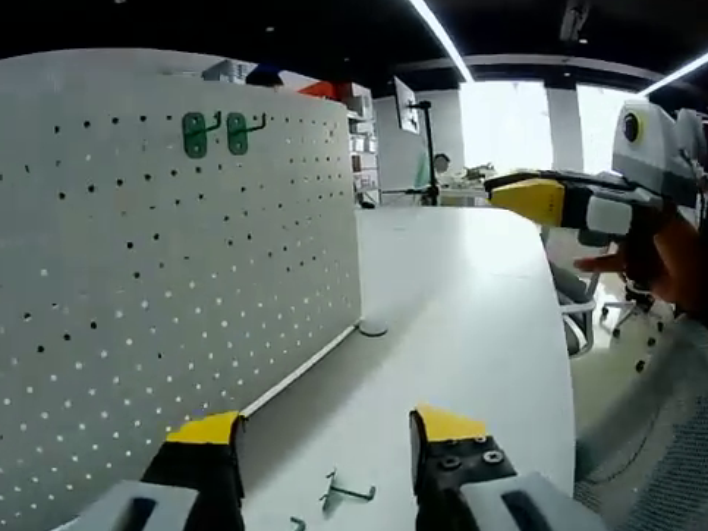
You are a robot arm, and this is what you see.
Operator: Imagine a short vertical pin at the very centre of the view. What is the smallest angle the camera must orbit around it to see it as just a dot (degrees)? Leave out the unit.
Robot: 72
